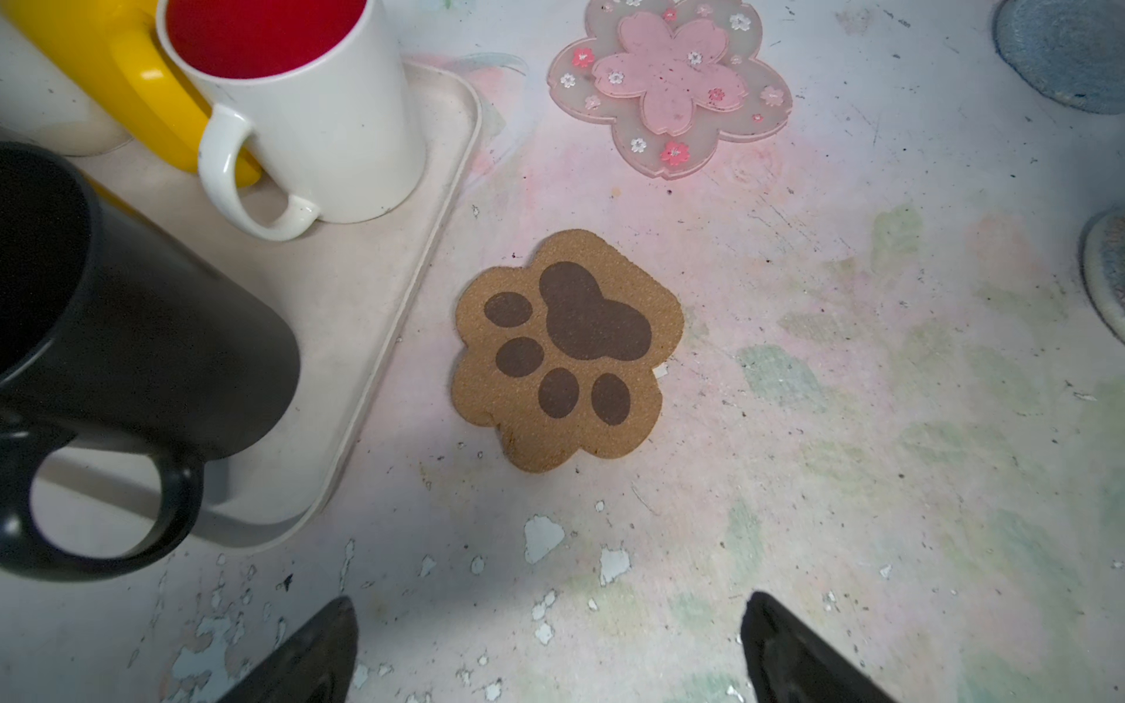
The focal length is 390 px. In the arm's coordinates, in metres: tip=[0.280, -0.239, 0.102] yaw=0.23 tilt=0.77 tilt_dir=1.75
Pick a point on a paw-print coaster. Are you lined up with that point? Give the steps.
Paw-print coaster: pixel (568, 326)
Spot straight below the gripper: (539, 553)
Gap right in the image ~ 0.015 m
Gap up in the image ~ 0.106 m
Image right, in the arm's axes = (cos(yaw), sin(yaw)) = (cos(0.23), sin(0.23)) = (0.974, 0.228)
Image up, in the arm's axes = (-sin(yaw), cos(yaw)) = (-0.228, 0.974)
Move = gap right * image right + gap up * image up = 0.015 * (0.974, 0.228) + 0.106 * (-0.228, 0.974) = (-0.010, 0.107) m
New position = tip + move = (0.280, -0.239) + (-0.010, 0.107) = (0.270, -0.132) m
Distance to move = sqrt((-0.010)**2 + 0.107**2) = 0.107 m
Lined up (within 0.02 m)? 0.107 >= 0.02, so no
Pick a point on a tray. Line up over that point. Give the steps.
Tray: pixel (337, 279)
Spot straight below the gripper: (539, 553)
Gap right in the image ~ -0.110 m
Gap up in the image ~ 0.130 m
Image right, in the arm's axes = (cos(yaw), sin(yaw)) = (cos(0.23), sin(0.23)) = (0.974, 0.228)
Image up, in the arm's axes = (-sin(yaw), cos(yaw)) = (-0.228, 0.974)
Move = gap right * image right + gap up * image up = -0.110 * (0.974, 0.228) + 0.130 * (-0.228, 0.974) = (-0.137, 0.102) m
New position = tip + move = (0.280, -0.239) + (-0.137, 0.102) = (0.143, -0.137) m
Distance to move = sqrt((-0.137)**2 + 0.102**2) = 0.171 m
Lined up before moving (within 0.02 m)? 0.171 >= 0.02, so no
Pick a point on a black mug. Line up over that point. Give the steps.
Black mug: pixel (150, 362)
Spot straight below the gripper: (539, 553)
Gap right in the image ~ -0.127 m
Gap up in the image ~ 0.062 m
Image right, in the arm's axes = (cos(yaw), sin(yaw)) = (cos(0.23), sin(0.23)) = (0.974, 0.228)
Image up, in the arm's axes = (-sin(yaw), cos(yaw)) = (-0.228, 0.974)
Move = gap right * image right + gap up * image up = -0.127 * (0.974, 0.228) + 0.062 * (-0.228, 0.974) = (-0.138, 0.031) m
New position = tip + move = (0.280, -0.239) + (-0.138, 0.031) = (0.142, -0.208) m
Distance to move = sqrt((-0.138)**2 + 0.031**2) = 0.141 m
Lined up before moving (within 0.02 m)? 0.141 >= 0.02, so no
